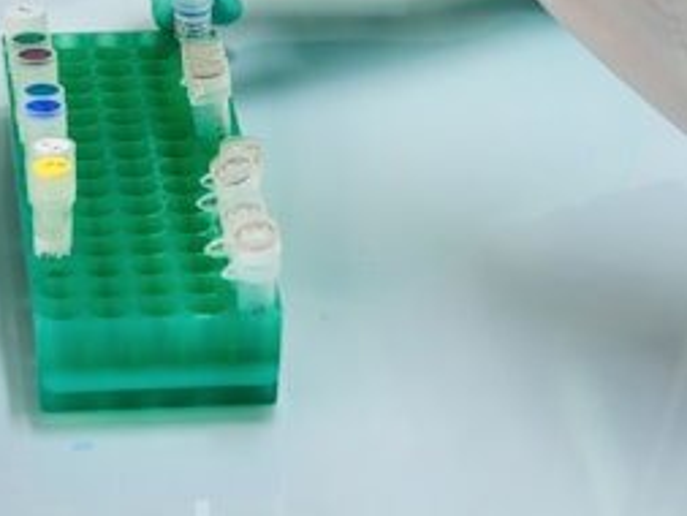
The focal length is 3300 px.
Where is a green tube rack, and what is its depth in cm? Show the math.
Location: (139, 248)
Edge pixels: (104, 33), (166, 406)
Size in pixels = sqrt((166 - 104)^2 + (406 - 33)^2) = 378 px
Real size: about 11.3 cm
Depth = focal length * real size / size in pixels = 3300 * 11.3 / 378 = 98.7 cm
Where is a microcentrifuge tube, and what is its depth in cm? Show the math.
Location: (52, 199)
Edge pixels: (52, 153), (52, 253)
Size in pixels = 253 - 153 = 100 px
Real size: about 3.0 cm
Depth = focal length * real size / size in pixels = 3300 * 3.0 / 100 = 99.0 cm
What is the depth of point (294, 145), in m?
1.117
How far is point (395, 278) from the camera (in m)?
1.048
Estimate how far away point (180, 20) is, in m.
1.117
